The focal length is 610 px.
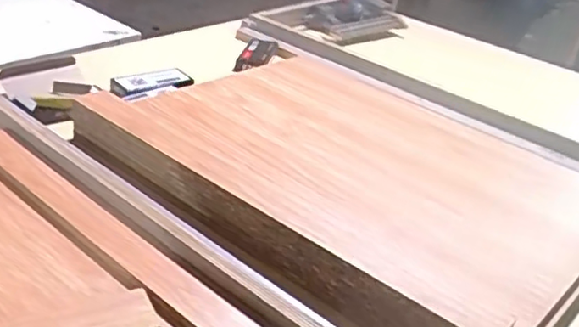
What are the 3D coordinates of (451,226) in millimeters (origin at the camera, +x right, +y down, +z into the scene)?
(180, 71, 692)

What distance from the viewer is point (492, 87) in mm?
1387

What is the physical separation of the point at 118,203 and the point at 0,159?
17.2 cm

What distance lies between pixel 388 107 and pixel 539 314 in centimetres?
46.1

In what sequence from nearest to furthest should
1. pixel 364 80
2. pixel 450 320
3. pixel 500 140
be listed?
pixel 450 320 → pixel 500 140 → pixel 364 80

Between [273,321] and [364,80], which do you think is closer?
[273,321]

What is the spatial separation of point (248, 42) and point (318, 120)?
13.93 inches

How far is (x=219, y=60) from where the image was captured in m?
1.229

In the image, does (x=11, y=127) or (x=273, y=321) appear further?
(x=11, y=127)

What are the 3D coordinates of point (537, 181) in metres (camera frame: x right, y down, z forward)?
(0.317, 0.024, 0.810)

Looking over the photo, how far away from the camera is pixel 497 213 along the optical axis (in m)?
0.721

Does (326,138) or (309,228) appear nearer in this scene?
(309,228)

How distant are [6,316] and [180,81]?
0.506m

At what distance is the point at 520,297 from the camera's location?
23.83 inches

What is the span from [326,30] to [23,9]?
64.7cm

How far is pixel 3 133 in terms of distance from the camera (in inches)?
28.60

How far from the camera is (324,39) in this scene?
4.172 feet

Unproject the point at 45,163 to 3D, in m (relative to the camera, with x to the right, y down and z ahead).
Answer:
(-0.283, 0.000, 0.684)

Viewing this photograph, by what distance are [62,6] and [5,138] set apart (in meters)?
0.665

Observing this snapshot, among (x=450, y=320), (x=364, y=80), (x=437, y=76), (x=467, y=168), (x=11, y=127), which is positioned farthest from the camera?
(x=437, y=76)

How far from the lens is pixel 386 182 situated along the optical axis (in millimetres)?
760

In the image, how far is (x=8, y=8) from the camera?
127.0 cm

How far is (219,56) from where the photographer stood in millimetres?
1230
